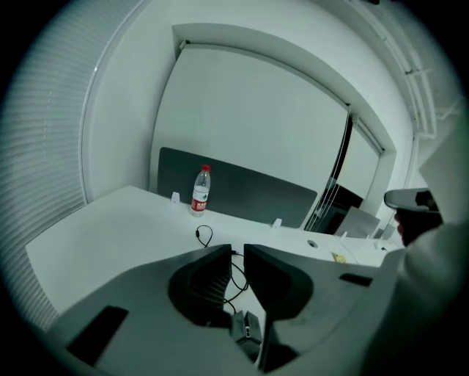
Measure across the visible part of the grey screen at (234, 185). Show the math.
True size ≈ 23.8 cm
Edge pixels: (227, 214), (240, 166)
Apparent size = √((240 - 227)² + (214 - 166)²) = 50 px
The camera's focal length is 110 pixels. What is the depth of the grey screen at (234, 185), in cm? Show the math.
Depth = focal length × true size / apparent size = 110 × 23.8 / 50 = 52.4 cm
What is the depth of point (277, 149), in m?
0.610
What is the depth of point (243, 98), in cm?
51.4
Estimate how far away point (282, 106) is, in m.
0.528
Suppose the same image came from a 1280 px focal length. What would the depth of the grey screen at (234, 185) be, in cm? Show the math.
Depth = focal length × true size / apparent size = 1280 × 23.8 / 50 = 609.3 cm
